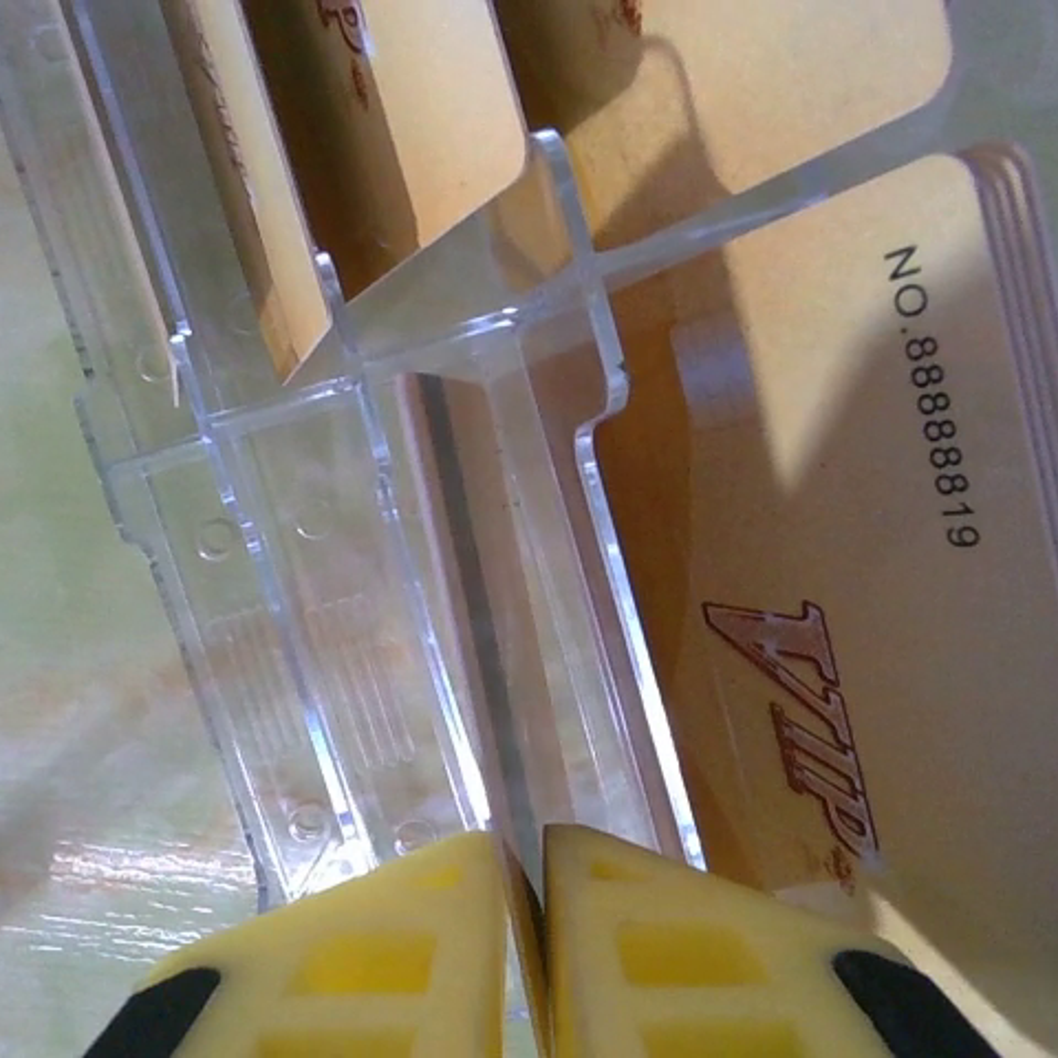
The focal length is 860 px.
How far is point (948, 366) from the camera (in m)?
0.07
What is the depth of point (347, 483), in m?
0.17
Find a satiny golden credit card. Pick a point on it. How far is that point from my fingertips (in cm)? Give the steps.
Where the fingertips would meet: pixel (524, 866), depth: about 9.3 cm
Satiny golden credit card: pixel (818, 461), depth: about 8.0 cm
Ahead = object depth - fingertip depth = 8.0 - 9.3 = -1.3 cm
Right of the fingertips: about 2.7 cm
Down from the fingertips: about -4.3 cm
Straight-line distance = sqrt(ahead^2 + right^2 + down^2) = sqrt((-1.3)^2 + 2.7^2 + (-4.3)^2) = 5.2 cm
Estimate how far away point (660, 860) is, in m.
0.08
